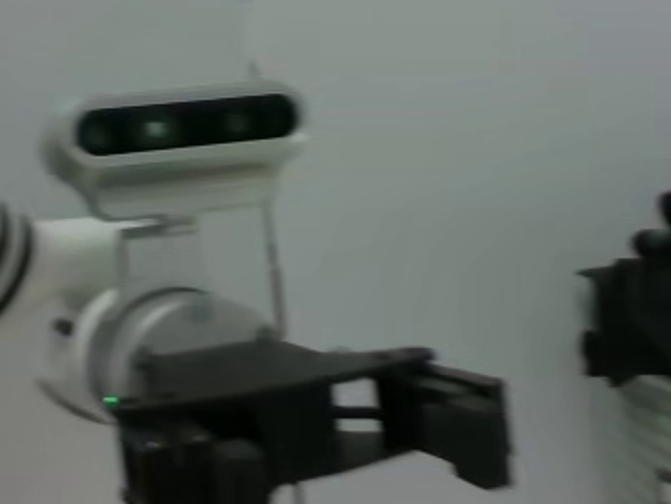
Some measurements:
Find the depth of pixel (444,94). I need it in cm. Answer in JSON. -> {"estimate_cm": 77.8}
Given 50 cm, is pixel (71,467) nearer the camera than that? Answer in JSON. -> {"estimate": false}
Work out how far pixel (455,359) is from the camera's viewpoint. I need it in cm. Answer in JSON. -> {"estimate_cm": 79.3}
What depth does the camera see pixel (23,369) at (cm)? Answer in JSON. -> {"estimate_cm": 75.6}
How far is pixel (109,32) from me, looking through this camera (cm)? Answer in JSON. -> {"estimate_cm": 74.8}
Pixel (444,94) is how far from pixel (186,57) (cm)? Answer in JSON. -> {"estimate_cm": 16.1}
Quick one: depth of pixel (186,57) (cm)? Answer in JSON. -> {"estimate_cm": 75.7}
